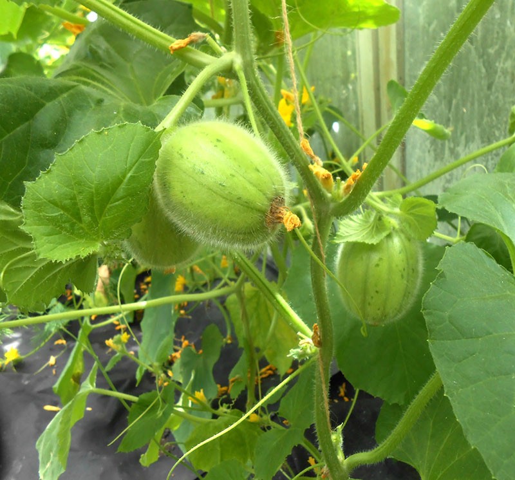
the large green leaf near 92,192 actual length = 0.080 m.
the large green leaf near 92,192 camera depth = 0.347 m.
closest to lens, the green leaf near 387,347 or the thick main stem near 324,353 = The thick main stem.
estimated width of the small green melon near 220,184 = 0.074 m.
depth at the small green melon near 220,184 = 0.351 m.
